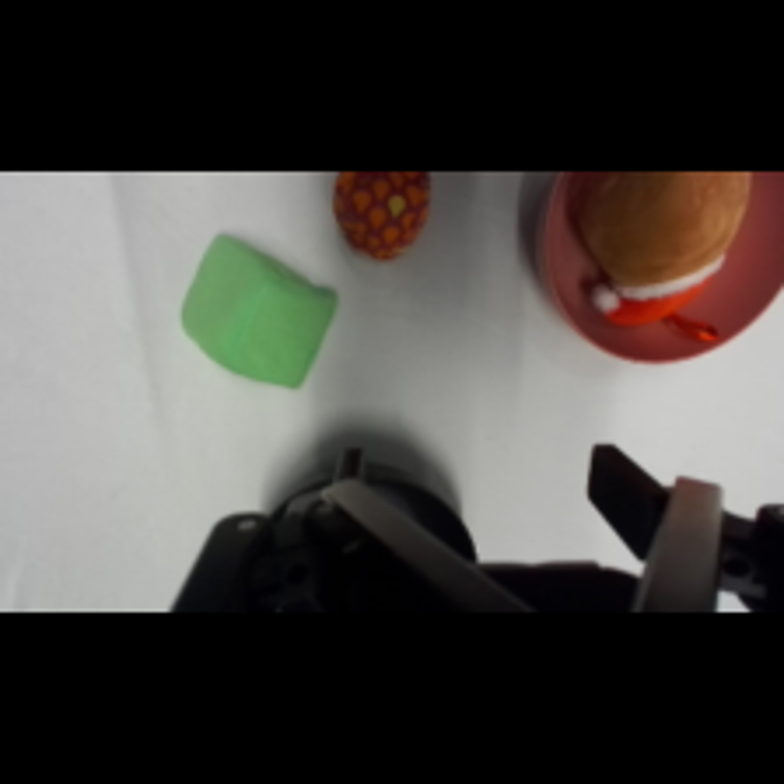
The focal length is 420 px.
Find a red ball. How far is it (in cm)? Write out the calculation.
Pixel: (383, 208)
Edge pixels: (337, 215), (425, 215)
Span in pixels = 425 - 337 = 88 px
Physical span: about 5.6 cm
Distance = focal length * physical span / span in pixels = 420 * 5.6 / 88 = 26.7 cm
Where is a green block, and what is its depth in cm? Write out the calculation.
Pixel: (260, 309)
Edge pixels: (193, 284), (321, 348)
Span in pixels = sqrt((321 - 193)^2 + (348 - 284)^2) = 143 px
Physical span: about 10.1 cm
Distance = focal length * physical span / span in pixels = 420 * 10.1 / 143 = 29.7 cm
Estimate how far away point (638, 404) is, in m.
0.364
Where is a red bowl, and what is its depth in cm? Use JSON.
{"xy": [596, 313], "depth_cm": 32.6}
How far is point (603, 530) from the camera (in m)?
0.396
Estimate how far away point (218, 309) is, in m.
0.290
